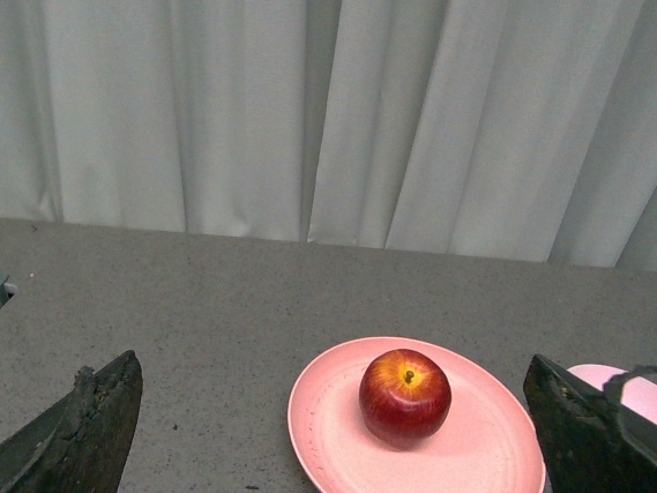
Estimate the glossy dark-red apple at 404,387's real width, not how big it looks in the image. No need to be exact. That'd be about 8 cm.
